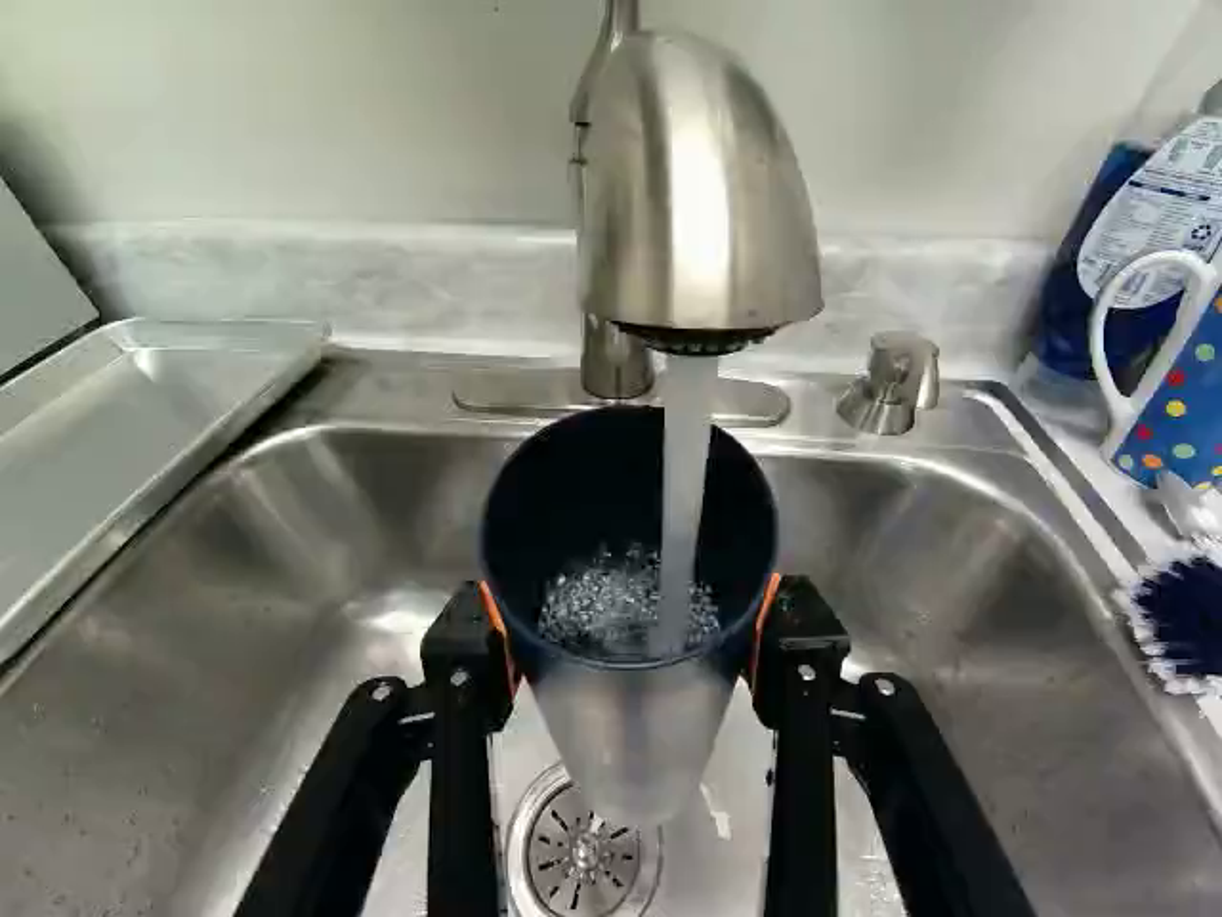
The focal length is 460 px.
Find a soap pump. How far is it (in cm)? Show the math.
Position in the image: (890, 383)
Opposite edges: (869, 433), (923, 338)
Size in pixels = √((923 − 869)² + (433 − 338)²) = 109 px
Real size ≈ 7.1 cm
Depth = focal length × real size / size in pixels = 460 × 7.1 / 109 = 30.0 cm
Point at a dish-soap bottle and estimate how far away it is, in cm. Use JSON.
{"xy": [1116, 247], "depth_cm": 28.3}
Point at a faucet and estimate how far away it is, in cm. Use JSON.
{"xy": [695, 191], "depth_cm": 8.6}
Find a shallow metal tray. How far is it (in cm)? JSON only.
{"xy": [165, 430], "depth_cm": 33.4}
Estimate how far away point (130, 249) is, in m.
0.394
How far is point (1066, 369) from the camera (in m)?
0.333
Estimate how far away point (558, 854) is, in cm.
33.3
